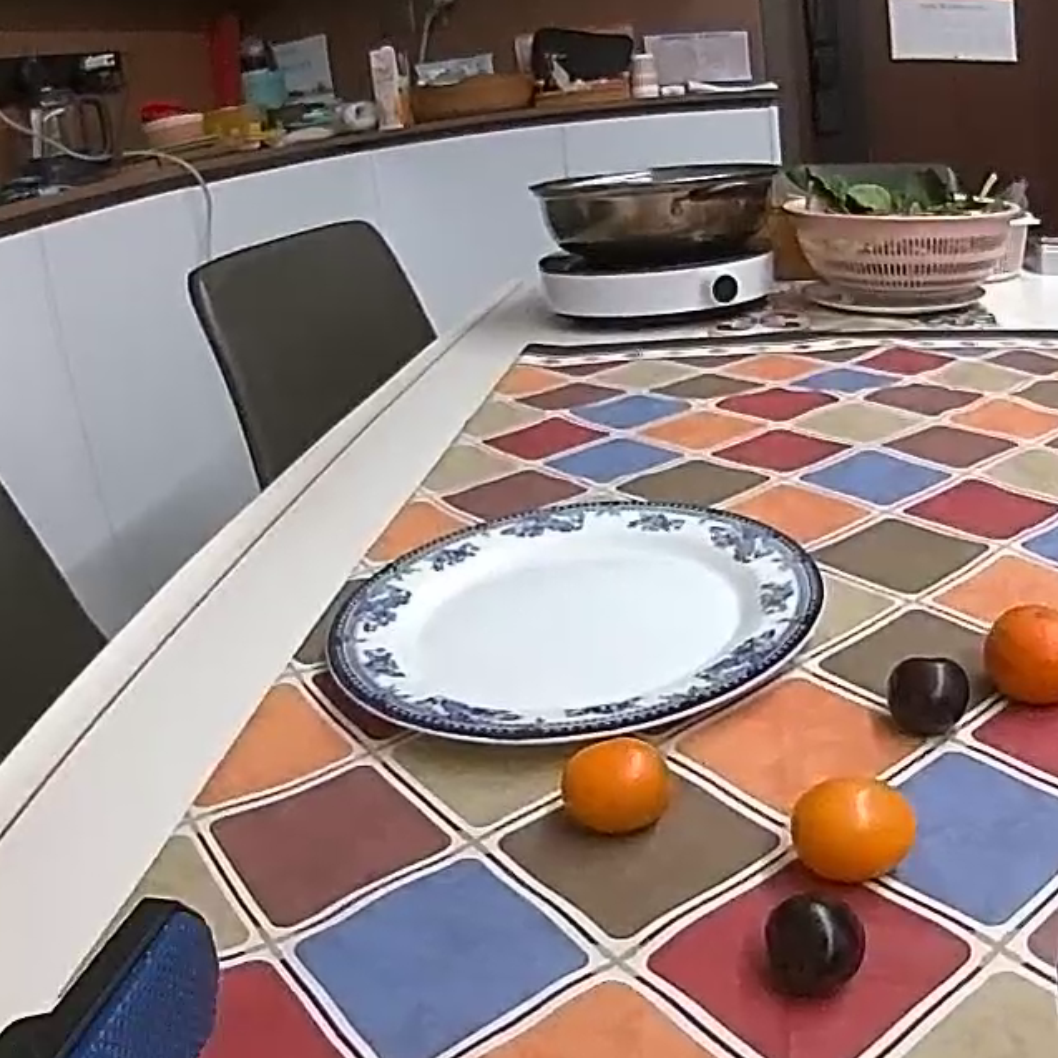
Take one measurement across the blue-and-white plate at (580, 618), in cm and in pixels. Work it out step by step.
Actual size ≈ 21.4 cm
Opposite edges: (330, 657), (821, 585)
Apparent size = √((821 − 330)² + (657 − 585)²) = 496 px
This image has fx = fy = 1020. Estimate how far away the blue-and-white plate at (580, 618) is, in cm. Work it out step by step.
Depth = focal length × actual size / apparent size = 1020 × 21.4 / 496 = 44.0 cm
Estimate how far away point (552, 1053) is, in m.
0.250
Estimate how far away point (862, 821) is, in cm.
28.7
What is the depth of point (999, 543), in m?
0.493
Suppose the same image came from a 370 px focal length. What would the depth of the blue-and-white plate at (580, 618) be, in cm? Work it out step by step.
Depth = focal length × actual size / apparent size = 370 × 21.4 / 496 = 16.0 cm
